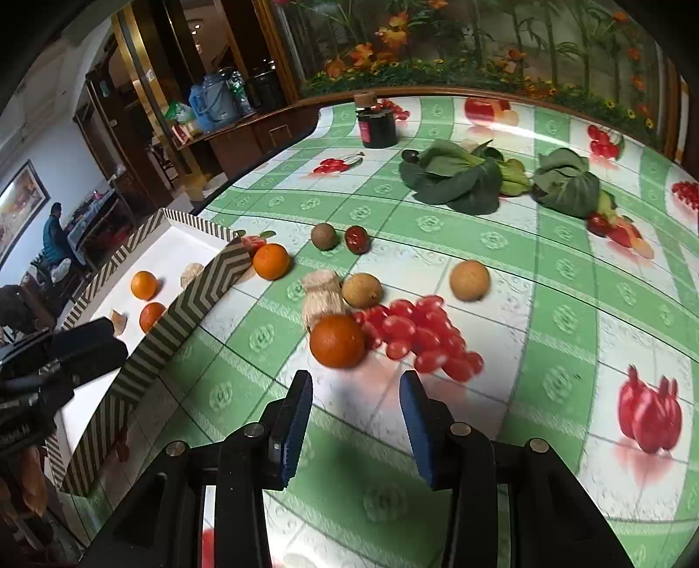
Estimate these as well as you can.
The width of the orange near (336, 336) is 3.0 cm.
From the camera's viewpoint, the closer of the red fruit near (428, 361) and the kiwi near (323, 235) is the red fruit.
